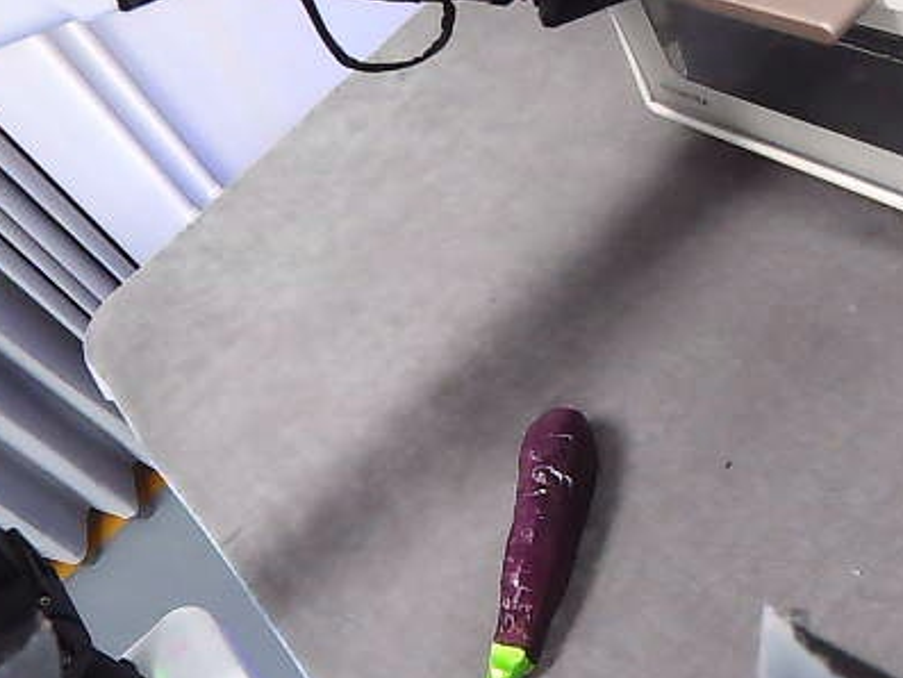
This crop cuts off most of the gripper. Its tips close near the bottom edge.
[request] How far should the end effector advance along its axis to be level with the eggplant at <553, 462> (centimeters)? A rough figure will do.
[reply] 40 cm.
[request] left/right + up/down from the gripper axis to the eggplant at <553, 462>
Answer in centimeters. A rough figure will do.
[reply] Right 7 cm / down 14 cm.
